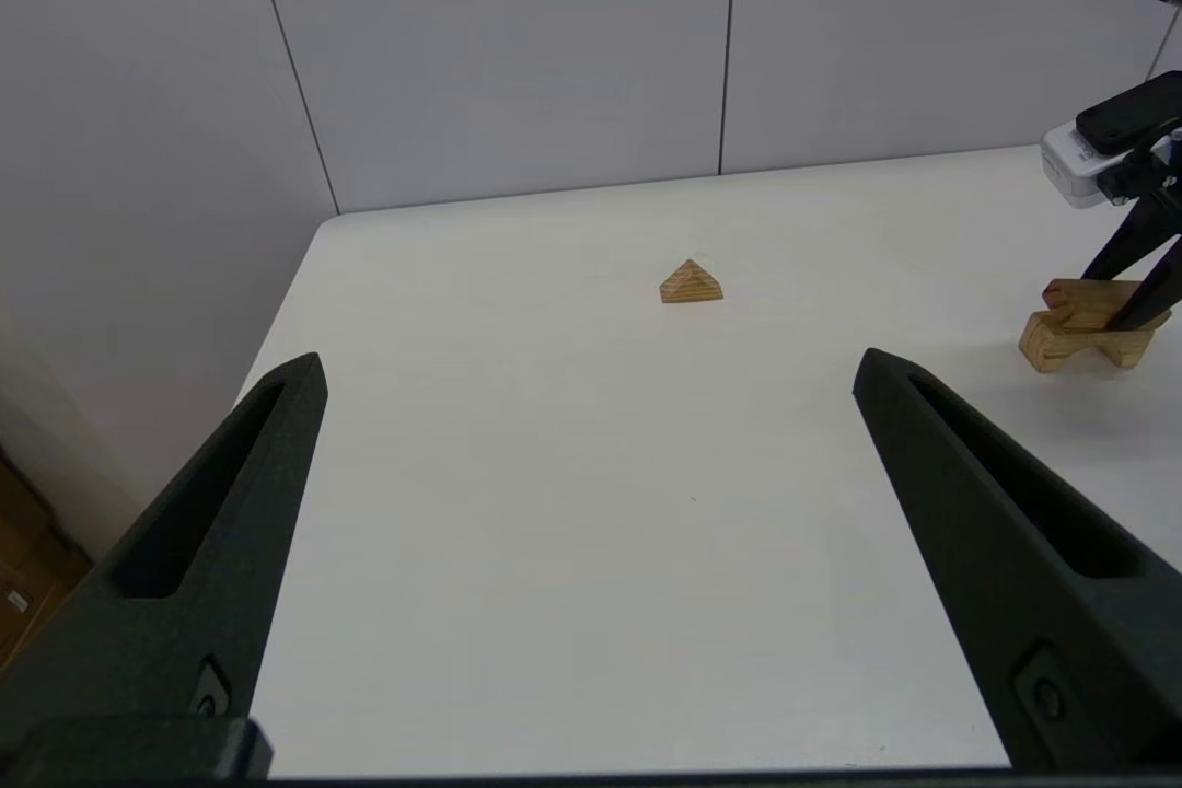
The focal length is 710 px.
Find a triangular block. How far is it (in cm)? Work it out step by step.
Pixel: (691, 284)
Edge pixels: (663, 282), (716, 280)
Size in the image = sqrt((716 - 663)**2 + (282 - 280)**2) = 53 px
Real size ~ 4.2 cm
Depth = focal length * real size / size in the image = 710 * 4.2 / 53 = 56.3 cm
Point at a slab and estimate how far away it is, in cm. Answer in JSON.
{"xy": [1097, 298], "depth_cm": 42.4}
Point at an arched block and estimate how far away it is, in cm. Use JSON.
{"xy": [1069, 345], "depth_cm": 43.8}
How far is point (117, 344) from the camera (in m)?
0.84
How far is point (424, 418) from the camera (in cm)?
47.9
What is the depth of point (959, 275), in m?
0.55
